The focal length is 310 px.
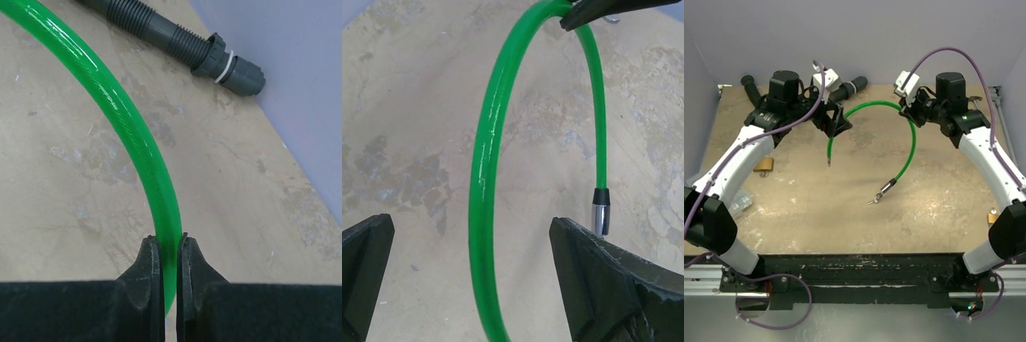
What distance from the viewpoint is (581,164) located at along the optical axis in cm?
47.2

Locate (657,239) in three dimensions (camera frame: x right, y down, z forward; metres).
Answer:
(0.201, 0.096, 0.448)

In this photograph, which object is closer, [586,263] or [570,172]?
[586,263]

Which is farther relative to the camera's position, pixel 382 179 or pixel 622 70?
pixel 622 70

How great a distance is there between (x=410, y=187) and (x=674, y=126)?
0.429 metres

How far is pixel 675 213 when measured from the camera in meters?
0.467

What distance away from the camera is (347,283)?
9.6cm

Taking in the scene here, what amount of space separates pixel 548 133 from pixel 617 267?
0.406 meters

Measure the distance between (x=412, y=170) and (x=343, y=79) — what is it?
19.3 cm

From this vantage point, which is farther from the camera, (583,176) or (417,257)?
(583,176)

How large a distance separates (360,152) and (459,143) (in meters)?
0.144

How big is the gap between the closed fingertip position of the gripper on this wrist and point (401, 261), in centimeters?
27.8

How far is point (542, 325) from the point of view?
38.2 centimetres

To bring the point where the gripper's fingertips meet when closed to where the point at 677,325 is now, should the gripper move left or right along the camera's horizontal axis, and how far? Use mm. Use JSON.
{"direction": "right", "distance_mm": 49}

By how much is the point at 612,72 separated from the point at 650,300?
54.0cm

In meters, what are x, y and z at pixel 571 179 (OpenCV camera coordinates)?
(0.084, 0.012, 0.460)

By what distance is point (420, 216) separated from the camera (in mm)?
405

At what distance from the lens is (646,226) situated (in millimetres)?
452

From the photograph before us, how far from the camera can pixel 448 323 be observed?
36.4 cm

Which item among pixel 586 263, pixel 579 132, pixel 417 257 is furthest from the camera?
pixel 579 132

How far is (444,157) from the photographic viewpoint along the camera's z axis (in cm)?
44.0

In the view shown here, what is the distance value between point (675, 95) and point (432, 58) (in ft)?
1.370

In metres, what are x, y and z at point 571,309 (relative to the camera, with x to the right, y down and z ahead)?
(0.022, 0.052, 0.118)

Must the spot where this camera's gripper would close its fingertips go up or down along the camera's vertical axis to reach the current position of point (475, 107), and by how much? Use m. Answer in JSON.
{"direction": "up", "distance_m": 0.123}

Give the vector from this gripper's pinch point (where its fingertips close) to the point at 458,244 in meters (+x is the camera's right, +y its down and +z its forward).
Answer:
(-0.052, 0.072, 0.253)

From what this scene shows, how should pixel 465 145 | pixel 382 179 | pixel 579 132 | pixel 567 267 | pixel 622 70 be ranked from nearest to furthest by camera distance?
pixel 567 267
pixel 382 179
pixel 465 145
pixel 579 132
pixel 622 70

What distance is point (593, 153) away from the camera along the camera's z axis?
48.1 centimetres
